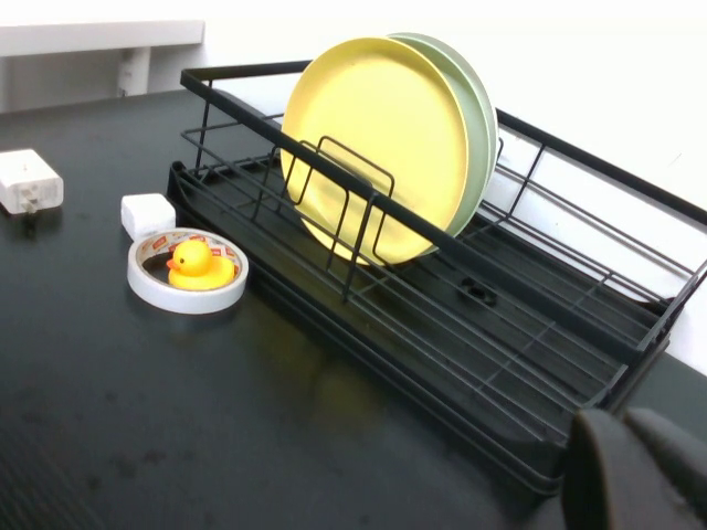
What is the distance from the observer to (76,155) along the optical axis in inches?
25.87

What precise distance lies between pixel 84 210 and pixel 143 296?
12.9 centimetres

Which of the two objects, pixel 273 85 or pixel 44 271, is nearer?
pixel 44 271

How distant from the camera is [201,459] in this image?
15.66 inches

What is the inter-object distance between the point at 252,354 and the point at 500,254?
318mm

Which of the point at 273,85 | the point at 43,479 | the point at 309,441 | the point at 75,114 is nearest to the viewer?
the point at 43,479

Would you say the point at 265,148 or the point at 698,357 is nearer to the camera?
the point at 698,357

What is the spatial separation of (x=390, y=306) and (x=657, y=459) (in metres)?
0.460

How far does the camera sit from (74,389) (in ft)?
1.367

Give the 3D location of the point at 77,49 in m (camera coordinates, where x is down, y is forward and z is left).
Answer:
(-0.282, 0.825, 0.334)

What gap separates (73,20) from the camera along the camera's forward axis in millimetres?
810

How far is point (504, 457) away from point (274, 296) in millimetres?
219

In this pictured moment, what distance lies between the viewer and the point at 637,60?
0.621 metres

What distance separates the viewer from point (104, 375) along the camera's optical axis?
16.99 inches

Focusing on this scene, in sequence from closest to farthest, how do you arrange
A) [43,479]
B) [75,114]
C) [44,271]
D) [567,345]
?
1. [43,479]
2. [44,271]
3. [567,345]
4. [75,114]

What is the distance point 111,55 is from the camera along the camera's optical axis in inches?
40.08

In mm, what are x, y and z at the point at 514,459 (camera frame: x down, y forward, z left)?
(121, 452, -109)

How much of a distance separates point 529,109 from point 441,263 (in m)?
0.197

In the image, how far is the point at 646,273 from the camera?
0.677m

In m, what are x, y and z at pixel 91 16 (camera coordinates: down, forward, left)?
(-0.328, 0.840, 0.323)

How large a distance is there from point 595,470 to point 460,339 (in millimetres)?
443

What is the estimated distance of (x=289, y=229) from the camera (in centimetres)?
62.0
